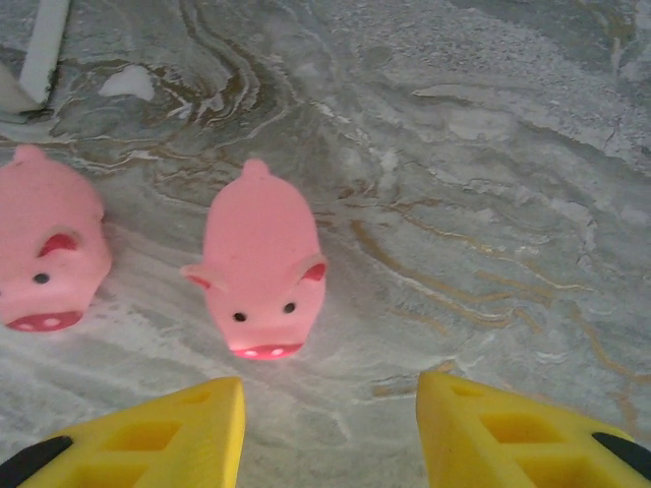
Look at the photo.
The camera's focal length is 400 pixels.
jaw tips to the shelf leg at 41,51 forward along the gripper's pointing direction	10.8 cm.
L/R offset from the gripper to the shelf leg at 41,51	11.6 cm to the left.
sideways move to the pink pig at 262,267	1.6 cm to the left.
